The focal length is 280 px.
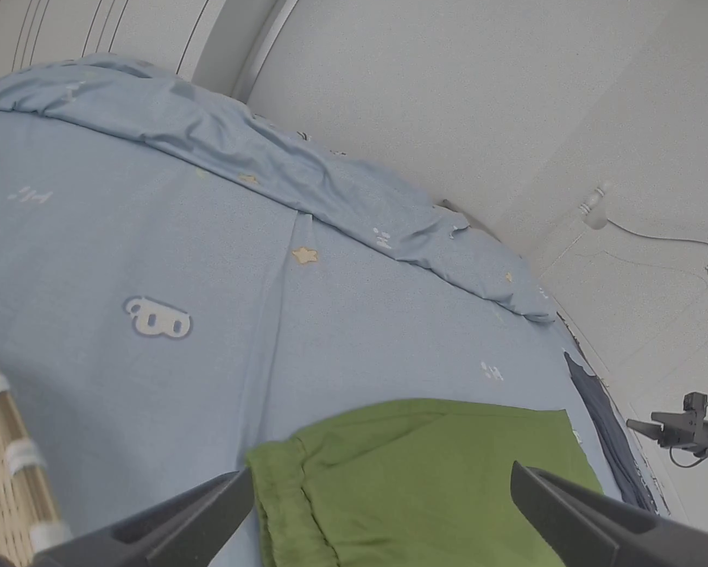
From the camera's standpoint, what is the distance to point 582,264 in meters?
0.957

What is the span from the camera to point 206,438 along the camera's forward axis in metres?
0.137

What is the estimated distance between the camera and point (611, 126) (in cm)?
102.5

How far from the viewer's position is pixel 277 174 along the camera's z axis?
435 millimetres

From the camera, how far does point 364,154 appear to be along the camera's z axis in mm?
1382

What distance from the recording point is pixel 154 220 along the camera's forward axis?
0.257 metres

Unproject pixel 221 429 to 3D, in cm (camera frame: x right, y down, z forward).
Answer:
(-8.1, 8.3, 14.5)

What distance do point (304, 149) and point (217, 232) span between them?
0.804 feet

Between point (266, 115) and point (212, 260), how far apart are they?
130.3cm

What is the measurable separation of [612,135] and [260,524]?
184.2cm

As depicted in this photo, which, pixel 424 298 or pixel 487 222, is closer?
pixel 424 298

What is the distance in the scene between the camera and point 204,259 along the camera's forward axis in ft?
0.825

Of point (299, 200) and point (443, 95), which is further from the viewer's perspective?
point (443, 95)

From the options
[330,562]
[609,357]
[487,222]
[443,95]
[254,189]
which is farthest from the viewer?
[487,222]

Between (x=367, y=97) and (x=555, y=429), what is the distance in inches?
57.05

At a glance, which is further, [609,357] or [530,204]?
[530,204]

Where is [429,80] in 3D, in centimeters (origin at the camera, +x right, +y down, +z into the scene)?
(33.3, -98.6, 119.4)

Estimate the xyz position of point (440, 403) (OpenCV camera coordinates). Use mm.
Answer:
(80, 111, 237)

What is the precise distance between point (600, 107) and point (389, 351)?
1912 mm

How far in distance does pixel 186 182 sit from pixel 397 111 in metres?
1.245

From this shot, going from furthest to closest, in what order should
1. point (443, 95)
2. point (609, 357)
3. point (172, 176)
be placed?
point (443, 95) > point (609, 357) > point (172, 176)

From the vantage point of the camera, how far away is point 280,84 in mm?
1178

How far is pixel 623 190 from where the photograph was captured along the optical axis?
884 millimetres
